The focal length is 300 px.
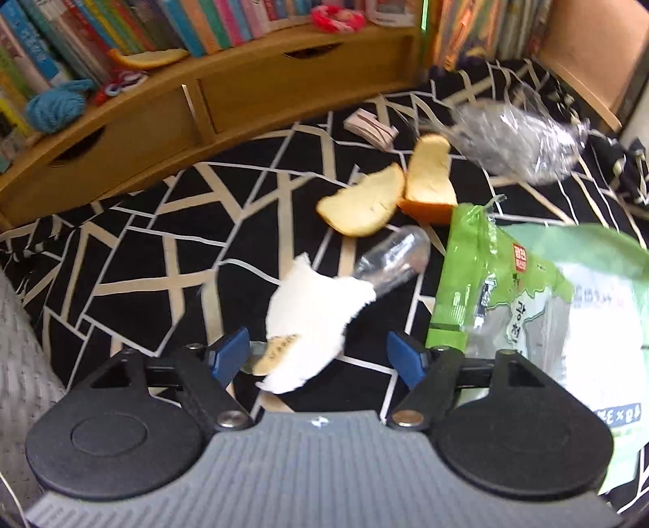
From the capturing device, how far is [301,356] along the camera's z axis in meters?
0.145

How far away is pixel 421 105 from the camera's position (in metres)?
0.250

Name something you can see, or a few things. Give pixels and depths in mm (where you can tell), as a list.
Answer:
- black patterned cloth [122,252]: 192 mm
- wooden shelf [243,81]: 220 mm
- crumpled clear bag [519,142]
- green packet [527,293]: 138 mm
- white paper scrap [312,321]: 147 mm
- small clear wrapper [392,260]

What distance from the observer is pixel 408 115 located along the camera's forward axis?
246mm

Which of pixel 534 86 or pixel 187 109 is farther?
pixel 534 86

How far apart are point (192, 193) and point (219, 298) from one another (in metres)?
0.096

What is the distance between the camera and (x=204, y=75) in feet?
0.629

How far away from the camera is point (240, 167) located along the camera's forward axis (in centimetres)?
22.7

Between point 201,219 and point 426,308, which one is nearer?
point 426,308

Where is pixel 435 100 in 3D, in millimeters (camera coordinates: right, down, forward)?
(111, -158, 251)

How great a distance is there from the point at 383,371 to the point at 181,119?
240 mm

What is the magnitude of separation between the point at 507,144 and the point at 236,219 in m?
0.211

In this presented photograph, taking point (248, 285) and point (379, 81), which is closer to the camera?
point (248, 285)

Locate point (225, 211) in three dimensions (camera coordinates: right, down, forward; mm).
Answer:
(-69, -36, 206)

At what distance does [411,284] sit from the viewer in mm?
174

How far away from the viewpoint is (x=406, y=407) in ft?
0.198

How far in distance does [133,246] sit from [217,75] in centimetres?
15.1

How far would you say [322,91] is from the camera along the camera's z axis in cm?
26.1
